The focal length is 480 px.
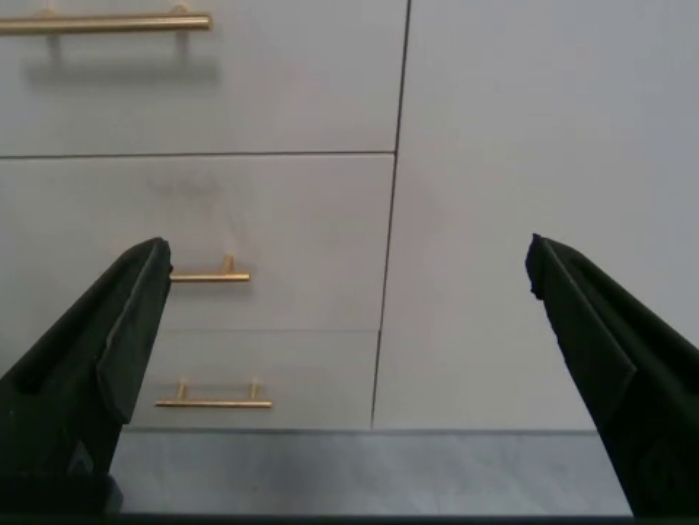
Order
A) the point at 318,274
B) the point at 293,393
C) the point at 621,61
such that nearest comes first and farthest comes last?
the point at 621,61 → the point at 318,274 → the point at 293,393

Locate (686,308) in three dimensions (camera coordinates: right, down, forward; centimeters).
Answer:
(40.5, 5.5, 59.8)

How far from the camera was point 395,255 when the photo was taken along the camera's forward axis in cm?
49.5

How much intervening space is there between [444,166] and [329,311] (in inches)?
8.66

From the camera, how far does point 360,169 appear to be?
16.40 inches

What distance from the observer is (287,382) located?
656 mm

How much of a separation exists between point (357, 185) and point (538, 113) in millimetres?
157

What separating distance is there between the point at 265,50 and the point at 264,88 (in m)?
0.028

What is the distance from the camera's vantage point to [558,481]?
0.731m

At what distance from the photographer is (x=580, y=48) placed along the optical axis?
355mm

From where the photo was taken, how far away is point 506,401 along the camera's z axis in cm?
74.4

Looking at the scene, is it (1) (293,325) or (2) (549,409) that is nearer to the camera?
(1) (293,325)

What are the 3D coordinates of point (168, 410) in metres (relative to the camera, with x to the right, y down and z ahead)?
(-0.268, 0.219, 0.684)

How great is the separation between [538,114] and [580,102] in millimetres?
32

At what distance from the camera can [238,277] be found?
0.464 meters

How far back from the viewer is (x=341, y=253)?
0.488 metres

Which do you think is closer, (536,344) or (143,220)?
(143,220)

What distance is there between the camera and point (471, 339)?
0.613 m

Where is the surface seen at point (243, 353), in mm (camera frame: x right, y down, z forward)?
(-137, 118, 605)

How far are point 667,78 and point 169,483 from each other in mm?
785

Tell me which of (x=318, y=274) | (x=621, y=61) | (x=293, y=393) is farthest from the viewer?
(x=293, y=393)

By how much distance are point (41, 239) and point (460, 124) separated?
16.11 inches

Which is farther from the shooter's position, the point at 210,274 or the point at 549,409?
the point at 549,409
